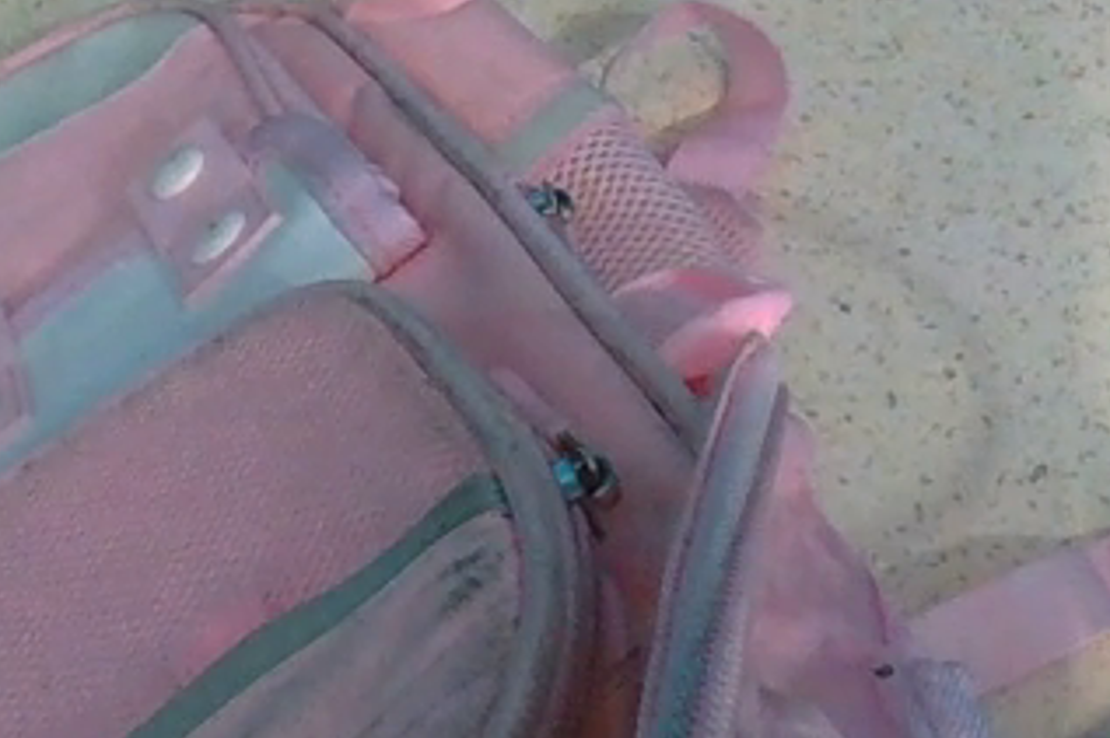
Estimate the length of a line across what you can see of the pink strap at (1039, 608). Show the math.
True size ≈ 2.6 cm
Endpoints: (1021, 569), (1063, 657)
Apparent size = √((1063 - 1021)² + (657 - 569)²) = 98 px
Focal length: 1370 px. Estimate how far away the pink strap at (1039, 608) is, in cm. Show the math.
Depth = focal length × true size / apparent size = 1370 × 2.6 / 98 = 36.3 cm
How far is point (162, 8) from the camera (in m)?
0.366
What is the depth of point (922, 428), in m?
0.394
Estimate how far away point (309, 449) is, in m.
0.268
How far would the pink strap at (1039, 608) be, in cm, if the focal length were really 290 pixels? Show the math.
Depth = focal length × true size / apparent size = 290 × 2.6 / 98 = 7.7 cm
